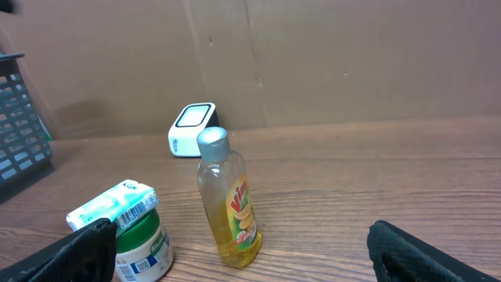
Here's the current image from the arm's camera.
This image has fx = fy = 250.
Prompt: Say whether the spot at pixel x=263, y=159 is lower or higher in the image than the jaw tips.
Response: Higher

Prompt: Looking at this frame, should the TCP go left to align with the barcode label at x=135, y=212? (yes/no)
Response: Yes

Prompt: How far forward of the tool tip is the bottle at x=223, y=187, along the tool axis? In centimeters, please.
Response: 14.0 centimeters

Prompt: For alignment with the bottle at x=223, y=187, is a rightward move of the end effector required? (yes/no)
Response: No

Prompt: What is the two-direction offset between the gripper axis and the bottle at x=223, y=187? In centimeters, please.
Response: Left 2.6 centimeters, down 7.8 centimeters

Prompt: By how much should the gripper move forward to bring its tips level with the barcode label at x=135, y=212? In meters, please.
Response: 0.137 meters

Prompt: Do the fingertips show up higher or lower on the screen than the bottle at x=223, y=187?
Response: Lower

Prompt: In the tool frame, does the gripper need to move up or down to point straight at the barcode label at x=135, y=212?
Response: Down

